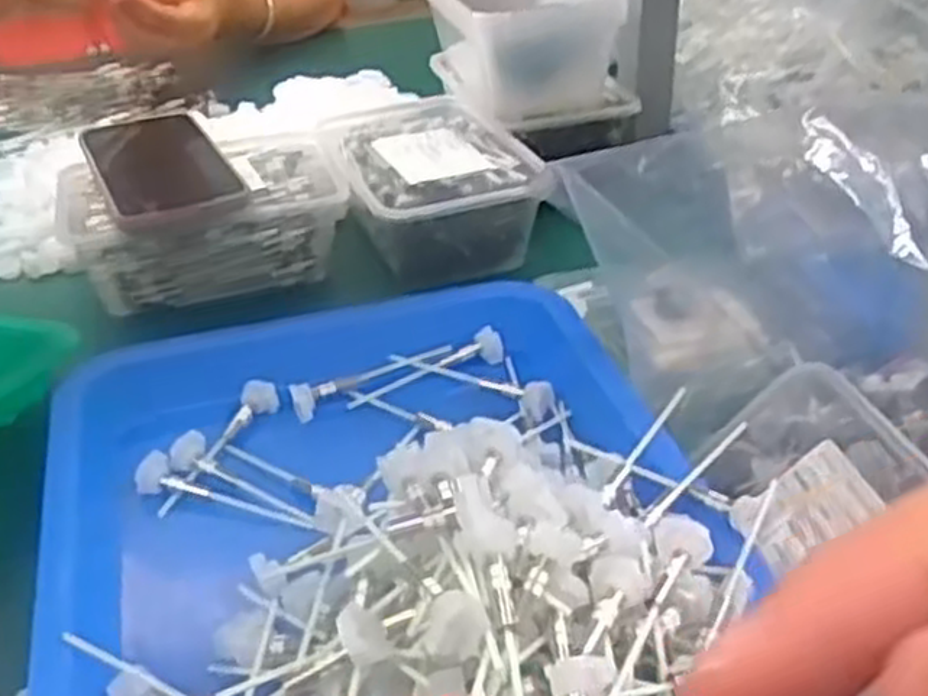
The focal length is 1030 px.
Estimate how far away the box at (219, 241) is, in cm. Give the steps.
Edges: (62, 243), (348, 204)
True span ≈ 18.4 cm
Span in pixels = √((348 - 62)² + (243 - 204)²) = 289 px
Depth = focal length · true span / span in pixels = 1030 · 18.4 / 289 = 65.6 cm
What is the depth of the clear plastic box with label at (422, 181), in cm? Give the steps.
Edges: (334, 165), (546, 166)
True span ≈ 14.4 cm
Span in pixels = √((546 - 334)² + (166 - 165)²) = 212 px
Depth = focal length · true span / span in pixels = 1030 · 14.4 / 212 = 70.0 cm
